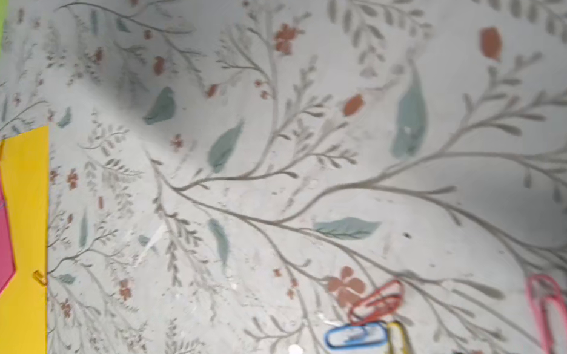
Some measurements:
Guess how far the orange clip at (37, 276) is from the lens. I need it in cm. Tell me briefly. Somewhere near 33.7 cm.
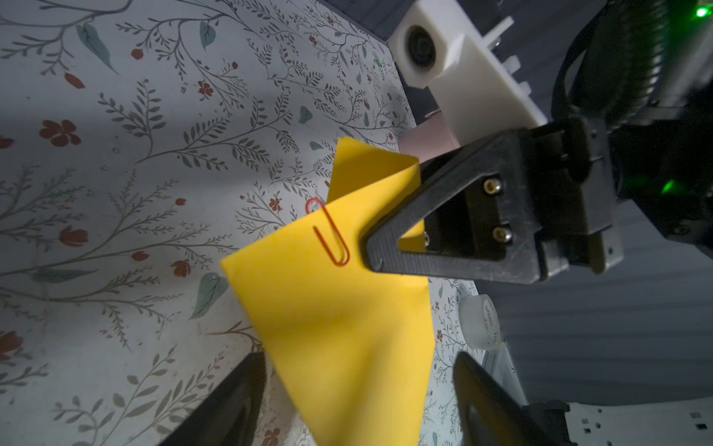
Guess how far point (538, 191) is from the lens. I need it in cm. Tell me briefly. Somewhere near 11.7 cm.
